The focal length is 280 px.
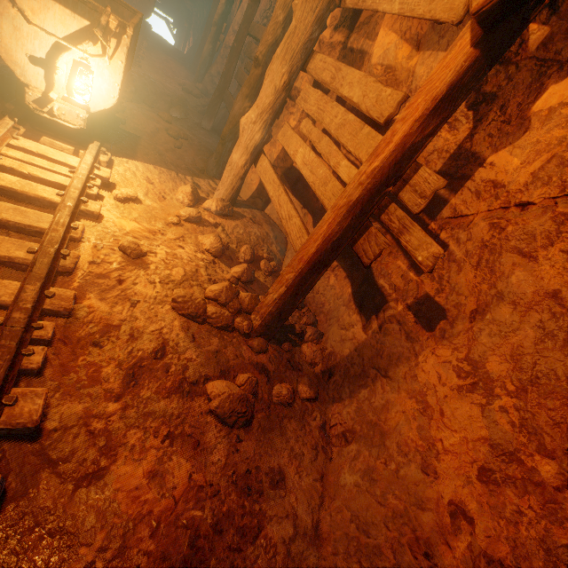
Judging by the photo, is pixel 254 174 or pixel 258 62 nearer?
pixel 258 62

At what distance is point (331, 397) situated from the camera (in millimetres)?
2611

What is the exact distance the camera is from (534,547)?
122 cm

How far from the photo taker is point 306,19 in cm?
321

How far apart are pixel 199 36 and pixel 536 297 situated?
59.0ft

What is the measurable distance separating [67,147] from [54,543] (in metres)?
3.76

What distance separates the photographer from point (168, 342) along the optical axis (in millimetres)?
2236

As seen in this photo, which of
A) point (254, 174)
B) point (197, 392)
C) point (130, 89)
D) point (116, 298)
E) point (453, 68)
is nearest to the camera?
point (453, 68)

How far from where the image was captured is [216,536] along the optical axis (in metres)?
1.64

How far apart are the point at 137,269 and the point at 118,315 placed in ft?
1.74

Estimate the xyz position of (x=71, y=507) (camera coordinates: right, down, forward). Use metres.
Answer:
(-1.08, 1.13, 1.44)

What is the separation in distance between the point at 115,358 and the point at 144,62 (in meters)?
10.1

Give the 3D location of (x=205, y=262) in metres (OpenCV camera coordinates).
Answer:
(-0.90, -0.25, 3.24)

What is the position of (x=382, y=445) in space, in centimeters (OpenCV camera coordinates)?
(67, 110, 194)

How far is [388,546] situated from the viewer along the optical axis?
1.52 m

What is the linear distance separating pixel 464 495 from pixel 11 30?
488cm

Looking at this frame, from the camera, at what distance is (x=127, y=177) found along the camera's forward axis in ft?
12.3

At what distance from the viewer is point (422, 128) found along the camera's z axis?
1.70 metres

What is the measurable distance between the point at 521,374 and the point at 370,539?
124 cm

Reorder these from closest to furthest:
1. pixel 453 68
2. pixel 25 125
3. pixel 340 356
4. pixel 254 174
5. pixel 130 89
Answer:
1. pixel 453 68
2. pixel 340 356
3. pixel 25 125
4. pixel 254 174
5. pixel 130 89

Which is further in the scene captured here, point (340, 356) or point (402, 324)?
point (340, 356)

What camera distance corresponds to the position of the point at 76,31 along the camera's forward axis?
2.65 metres

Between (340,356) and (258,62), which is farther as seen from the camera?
(258,62)
